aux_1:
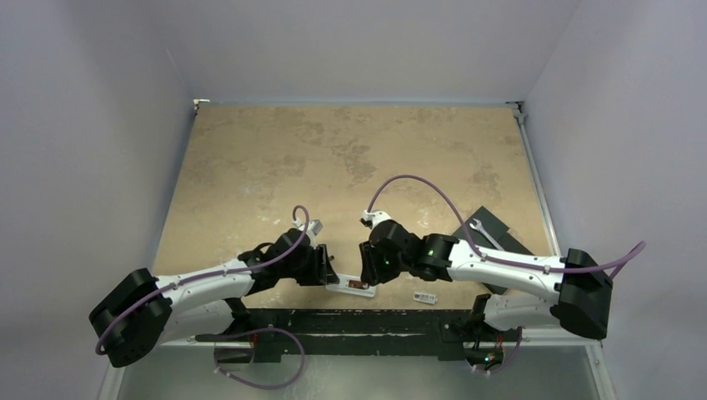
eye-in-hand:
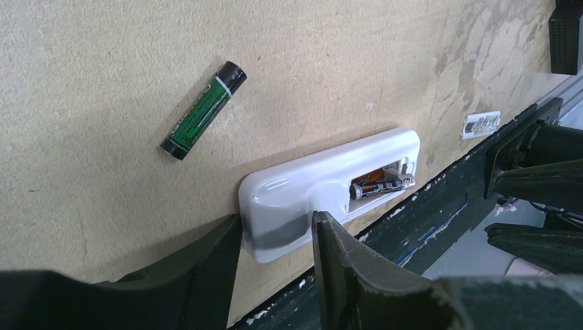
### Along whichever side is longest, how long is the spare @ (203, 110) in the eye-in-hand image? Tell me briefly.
Roughly 0.042 m at its longest.

